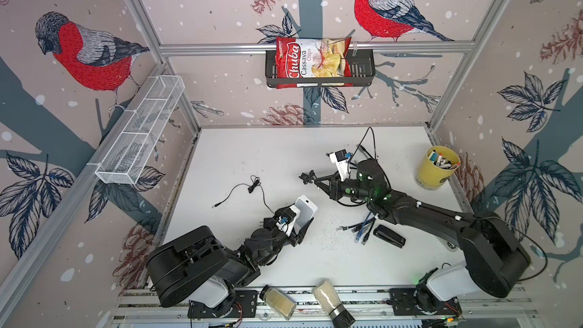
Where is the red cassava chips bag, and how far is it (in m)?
(296, 57), 0.906 m
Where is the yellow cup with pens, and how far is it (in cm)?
(439, 162), 93.7 cm
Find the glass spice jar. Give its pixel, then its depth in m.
(286, 308), 0.702 m
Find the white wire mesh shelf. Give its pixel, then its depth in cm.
(131, 148), 74.6 cm
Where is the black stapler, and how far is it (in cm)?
(382, 232), 85.6 cm
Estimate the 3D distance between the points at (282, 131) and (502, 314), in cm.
104.8
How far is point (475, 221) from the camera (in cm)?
48.2
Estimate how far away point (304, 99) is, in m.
1.193
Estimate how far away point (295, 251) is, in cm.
85.3
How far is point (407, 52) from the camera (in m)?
1.020
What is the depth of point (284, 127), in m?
1.301
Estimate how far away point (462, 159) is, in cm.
106.2
